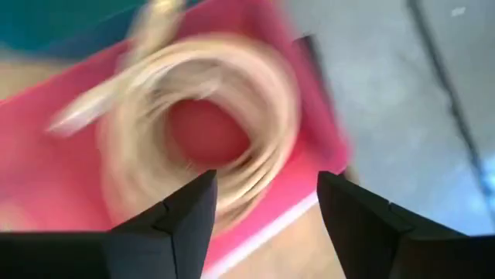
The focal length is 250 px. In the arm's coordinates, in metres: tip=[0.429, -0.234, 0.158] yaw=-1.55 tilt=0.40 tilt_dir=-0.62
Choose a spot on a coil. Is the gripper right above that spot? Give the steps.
Coil: pixel (201, 124)
Going straight down, the gripper lands at: (224, 152)
Offset right in the picture ≈ -0.021 m
Offset up in the picture ≈ 0.025 m
Picture right, in the arm's axes = (cos(yaw), sin(yaw)) = (cos(-1.55), sin(-1.55)) = (0.021, -1.000)
Picture up, in the arm's axes = (-sin(yaw), cos(yaw)) = (1.000, 0.021)
Move = offset right × picture right + offset up × picture up = -0.021 × (0.021, -1.000) + 0.025 × (1.000, 0.021) = (0.025, 0.022) m
Target = tip + move = (0.429, -0.234) + (0.025, 0.022) = (0.454, -0.212) m
Length of the move = √(0.025² + 0.022²) = 0.033 m
Lined up (within 0.02 m)? 0.033 ≥ 0.02, so no
